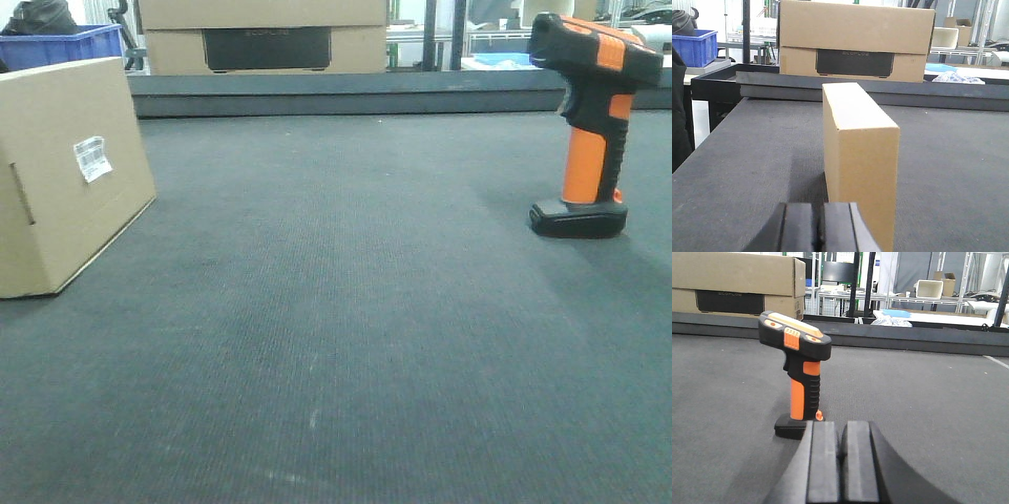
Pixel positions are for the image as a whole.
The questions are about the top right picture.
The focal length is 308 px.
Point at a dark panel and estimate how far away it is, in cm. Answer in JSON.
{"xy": [854, 63], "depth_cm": 93.3}
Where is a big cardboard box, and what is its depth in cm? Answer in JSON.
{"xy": [856, 28], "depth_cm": 89.2}
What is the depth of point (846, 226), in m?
0.098
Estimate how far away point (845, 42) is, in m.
0.903
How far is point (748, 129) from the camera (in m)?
0.699
